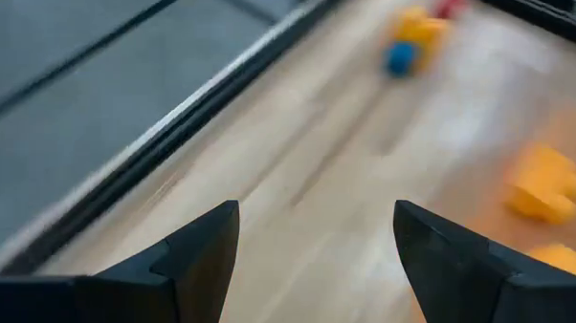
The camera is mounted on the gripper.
Which is nearer to the camera, would you say: the point at (170, 121) or the point at (3, 183)? Answer: the point at (170, 121)
Which is nearer to the camera, would you say: the point at (566, 209) or the point at (397, 226)? Answer: the point at (397, 226)
Which is nearer to the camera, would you say: the point at (334, 141) or the point at (4, 209)? Answer: the point at (334, 141)
Depth to the point at (14, 64), please. (in cm) Answer: 145.4 cm
